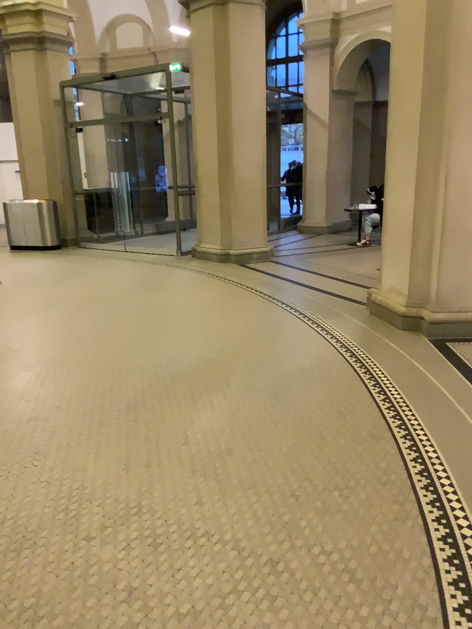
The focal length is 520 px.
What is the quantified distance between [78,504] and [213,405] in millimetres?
1207

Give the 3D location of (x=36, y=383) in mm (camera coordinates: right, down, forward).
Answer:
(-1478, 565, 3887)

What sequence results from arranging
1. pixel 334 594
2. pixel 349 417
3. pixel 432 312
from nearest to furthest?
pixel 334 594 < pixel 349 417 < pixel 432 312

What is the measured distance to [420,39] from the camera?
4.41 metres

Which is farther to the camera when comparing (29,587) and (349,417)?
(349,417)

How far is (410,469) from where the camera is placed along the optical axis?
2652 mm

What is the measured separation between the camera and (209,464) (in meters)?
2.77

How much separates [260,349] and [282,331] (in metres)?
0.49

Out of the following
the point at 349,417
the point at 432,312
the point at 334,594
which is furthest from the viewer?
the point at 432,312

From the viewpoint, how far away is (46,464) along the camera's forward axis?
9.18ft

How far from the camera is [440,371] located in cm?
391

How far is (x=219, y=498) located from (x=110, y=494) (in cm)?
53

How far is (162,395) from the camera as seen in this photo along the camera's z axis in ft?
11.9

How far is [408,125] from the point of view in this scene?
15.3 ft

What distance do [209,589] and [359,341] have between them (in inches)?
119

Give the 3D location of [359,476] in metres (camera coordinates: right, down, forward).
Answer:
(0.62, 0.85, 2.62)

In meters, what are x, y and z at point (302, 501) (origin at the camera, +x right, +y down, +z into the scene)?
(0.32, 0.91, 2.44)

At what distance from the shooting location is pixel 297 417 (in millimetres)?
3262

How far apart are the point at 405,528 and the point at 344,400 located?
1.29m

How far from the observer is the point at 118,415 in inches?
132

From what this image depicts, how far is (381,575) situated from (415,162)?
3.68 m
